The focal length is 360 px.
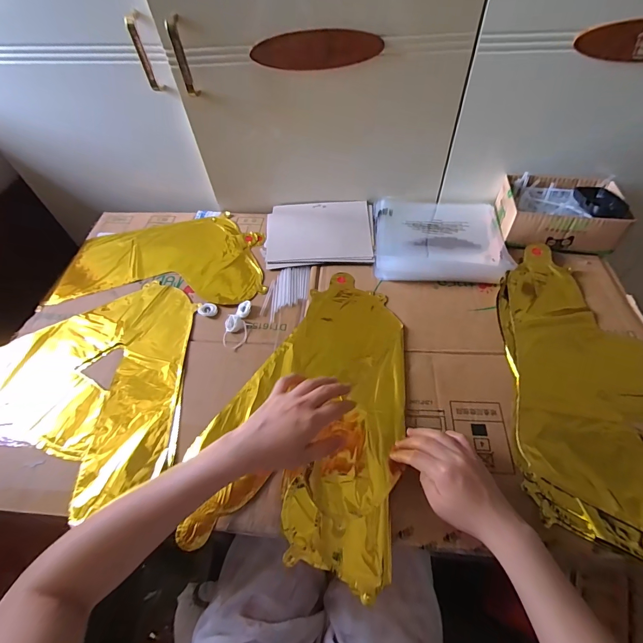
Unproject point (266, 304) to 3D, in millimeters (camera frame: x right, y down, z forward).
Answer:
(-94, -29, 604)

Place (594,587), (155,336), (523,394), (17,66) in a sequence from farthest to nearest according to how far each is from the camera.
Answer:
(17,66)
(594,587)
(155,336)
(523,394)

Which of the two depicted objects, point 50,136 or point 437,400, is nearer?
point 437,400

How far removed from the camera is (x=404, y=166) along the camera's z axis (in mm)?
701

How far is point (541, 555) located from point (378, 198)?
632 mm

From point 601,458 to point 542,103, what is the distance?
0.58 meters

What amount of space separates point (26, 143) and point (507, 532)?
1.20 meters

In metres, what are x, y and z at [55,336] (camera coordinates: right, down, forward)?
(-0.440, 0.025, 0.589)

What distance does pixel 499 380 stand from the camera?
19.67 inches

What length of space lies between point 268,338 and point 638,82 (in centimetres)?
72.3

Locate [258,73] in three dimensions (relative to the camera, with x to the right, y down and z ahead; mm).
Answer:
(-105, -411, 588)

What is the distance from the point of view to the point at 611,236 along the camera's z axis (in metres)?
0.59

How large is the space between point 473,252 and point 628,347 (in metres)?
0.26

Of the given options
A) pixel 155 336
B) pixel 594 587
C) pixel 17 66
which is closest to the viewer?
pixel 155 336

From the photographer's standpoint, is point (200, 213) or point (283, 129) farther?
point (200, 213)

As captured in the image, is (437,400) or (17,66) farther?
(17,66)

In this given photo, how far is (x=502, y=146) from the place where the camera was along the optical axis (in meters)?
0.67

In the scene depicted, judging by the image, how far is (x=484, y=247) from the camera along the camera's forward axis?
633 mm

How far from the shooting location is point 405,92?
0.62 m

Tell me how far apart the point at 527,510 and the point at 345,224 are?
53.9 cm

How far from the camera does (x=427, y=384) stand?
50.0 cm

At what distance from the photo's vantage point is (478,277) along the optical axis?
608mm

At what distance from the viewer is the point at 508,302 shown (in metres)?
0.57
